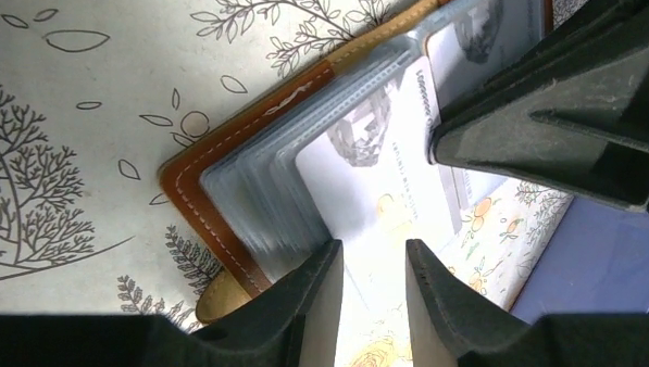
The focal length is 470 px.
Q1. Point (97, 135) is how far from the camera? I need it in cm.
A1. 11.2 centimeters

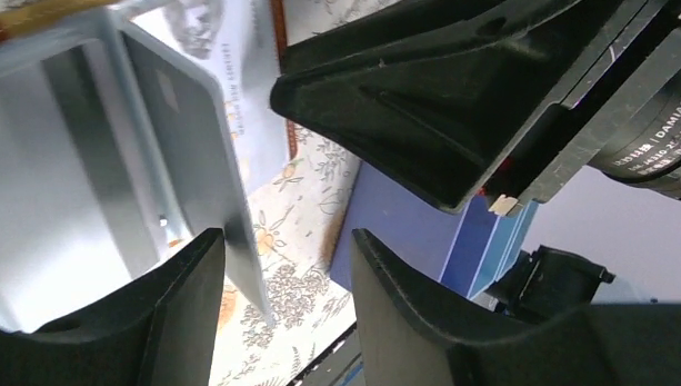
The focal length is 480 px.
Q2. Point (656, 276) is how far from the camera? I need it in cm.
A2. 76.1 centimeters

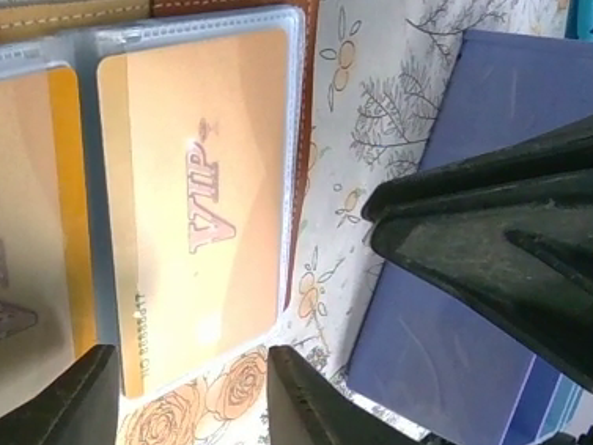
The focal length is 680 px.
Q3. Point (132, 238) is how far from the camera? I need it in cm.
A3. 15.0 centimeters

